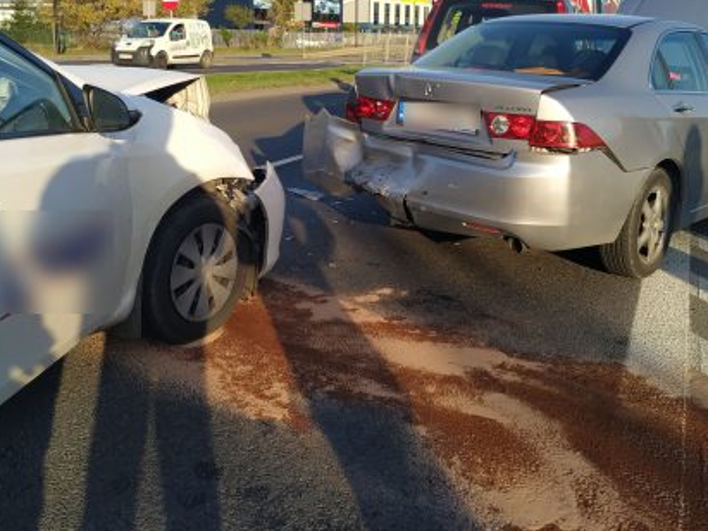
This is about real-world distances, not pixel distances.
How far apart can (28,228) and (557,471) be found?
2.07 meters

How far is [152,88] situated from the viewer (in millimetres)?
4412

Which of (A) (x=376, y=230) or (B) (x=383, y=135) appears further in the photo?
(A) (x=376, y=230)

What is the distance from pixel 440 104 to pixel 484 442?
2.24 m

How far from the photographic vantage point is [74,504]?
9.04 ft

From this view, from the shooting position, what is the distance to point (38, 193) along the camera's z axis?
116 inches

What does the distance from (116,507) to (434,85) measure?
304cm

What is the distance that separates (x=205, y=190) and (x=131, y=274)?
64 cm

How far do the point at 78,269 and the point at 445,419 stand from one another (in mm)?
1556

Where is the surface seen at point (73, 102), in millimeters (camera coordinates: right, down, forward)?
(-1134, -658, 3361)

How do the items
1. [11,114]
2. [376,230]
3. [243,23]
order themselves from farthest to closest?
[243,23]
[376,230]
[11,114]

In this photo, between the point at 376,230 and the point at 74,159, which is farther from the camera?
the point at 376,230

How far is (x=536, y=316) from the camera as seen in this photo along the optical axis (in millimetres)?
4654

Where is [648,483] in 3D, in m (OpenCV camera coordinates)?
(1.05, 0.78, 3.05)

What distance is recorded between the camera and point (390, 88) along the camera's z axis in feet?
16.9

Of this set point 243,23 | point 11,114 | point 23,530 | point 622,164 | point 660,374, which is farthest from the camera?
point 243,23

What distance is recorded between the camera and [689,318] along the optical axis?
4806 millimetres

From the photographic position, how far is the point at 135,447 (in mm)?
3109

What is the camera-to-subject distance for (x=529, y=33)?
18.1ft

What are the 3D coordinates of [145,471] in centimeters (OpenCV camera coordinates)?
(-73, 71, 295)

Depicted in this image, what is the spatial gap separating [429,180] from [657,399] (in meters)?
1.81

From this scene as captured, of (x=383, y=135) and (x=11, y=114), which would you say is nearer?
(x=11, y=114)

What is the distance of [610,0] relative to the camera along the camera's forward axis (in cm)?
1705
